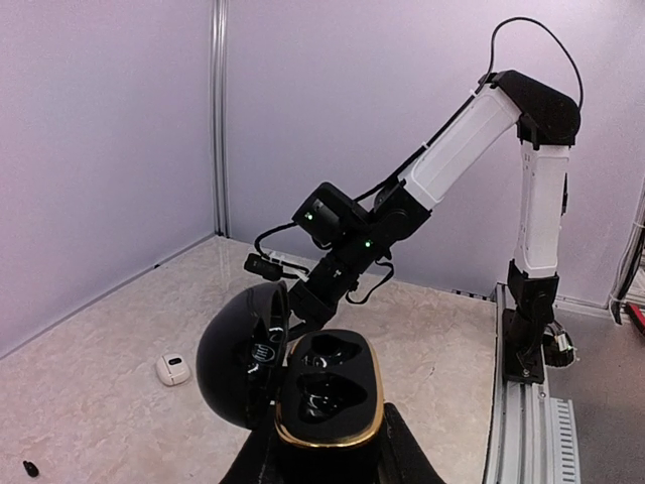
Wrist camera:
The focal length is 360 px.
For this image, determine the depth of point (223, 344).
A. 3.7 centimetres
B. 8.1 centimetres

B.

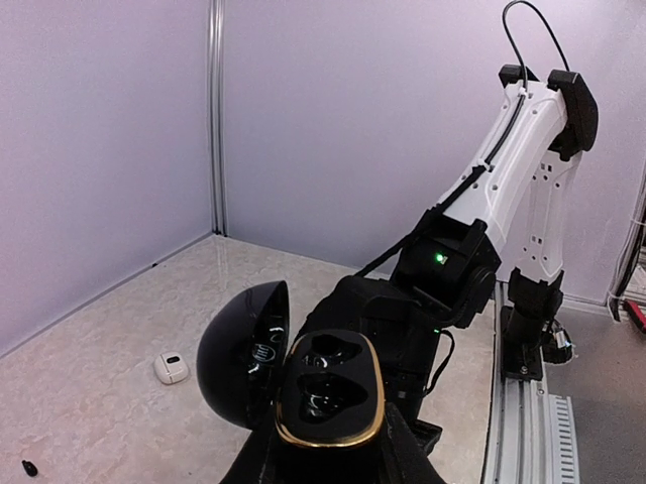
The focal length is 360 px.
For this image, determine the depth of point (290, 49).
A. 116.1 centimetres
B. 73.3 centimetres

B.

